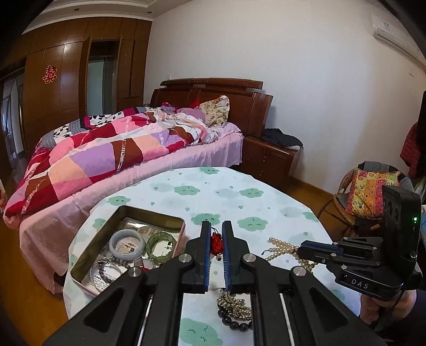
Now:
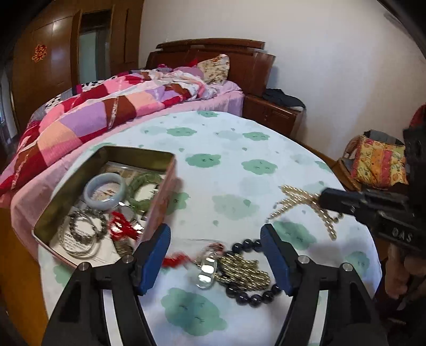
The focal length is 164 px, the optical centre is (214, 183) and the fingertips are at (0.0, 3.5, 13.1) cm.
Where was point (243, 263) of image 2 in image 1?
[234, 300]
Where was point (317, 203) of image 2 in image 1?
[297, 254]
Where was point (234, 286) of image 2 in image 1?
[228, 317]
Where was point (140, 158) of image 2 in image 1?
[154, 219]
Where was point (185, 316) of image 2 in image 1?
[194, 336]
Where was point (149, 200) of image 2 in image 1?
[165, 256]
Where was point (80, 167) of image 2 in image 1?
[105, 223]
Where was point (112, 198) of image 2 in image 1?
[134, 252]
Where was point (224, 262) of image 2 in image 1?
[221, 301]
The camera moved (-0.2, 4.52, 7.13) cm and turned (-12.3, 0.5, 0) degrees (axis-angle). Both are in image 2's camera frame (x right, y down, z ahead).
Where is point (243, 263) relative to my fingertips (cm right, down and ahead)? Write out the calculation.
Same point in image 1: (234, 300)
Lens distortion: too large to triangulate
Depth by eye ≈ 16.3 cm
Right of the camera ≈ 3.2 cm
Down from the camera ≈ 8.7 cm
Offset = (right, down, depth) − fingertips = (3.2, 8.7, 16.3) − (0.0, 3.5, 13.1) = (3.2, 5.2, 3.2) cm
Would closing now pinch that exact spot? no
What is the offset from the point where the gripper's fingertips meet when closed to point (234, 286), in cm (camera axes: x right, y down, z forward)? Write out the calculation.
Same point in image 1: (228, 317)
Lens distortion: too large to triangulate
Depth by eye ≈ 14.2 cm
Right of the camera ≈ 2.1 cm
Down from the camera ≈ 10.5 cm
Offset = (right, down, depth) − fingertips = (2.1, 10.5, 14.2) − (0.0, 3.5, 13.1) = (2.1, 7.0, 1.1) cm
Would closing now pinch that exact spot? no
